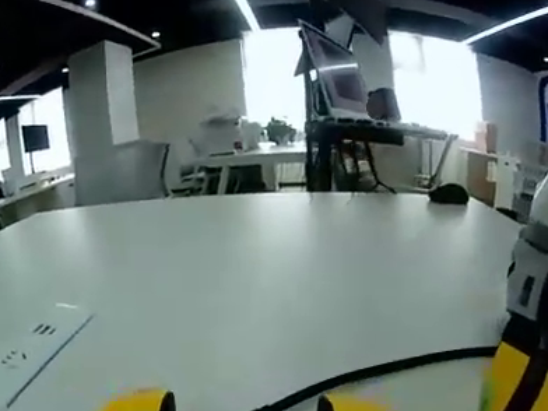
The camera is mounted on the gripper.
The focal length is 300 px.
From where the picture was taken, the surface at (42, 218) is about 0.603 meters away.
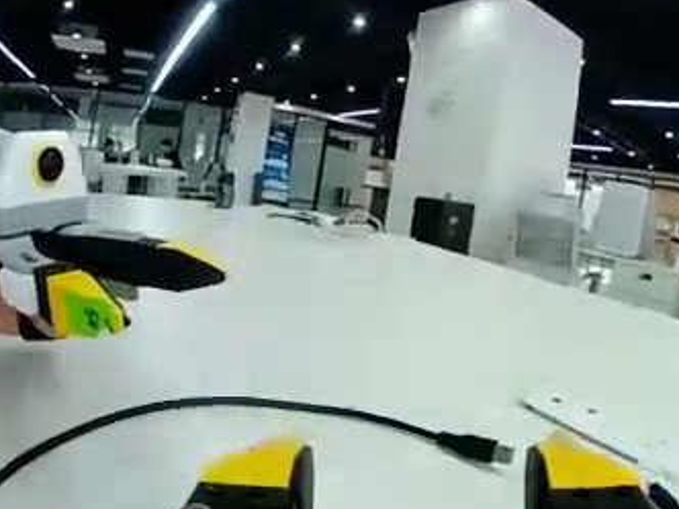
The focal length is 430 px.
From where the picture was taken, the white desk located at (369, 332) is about 0.476 meters away.
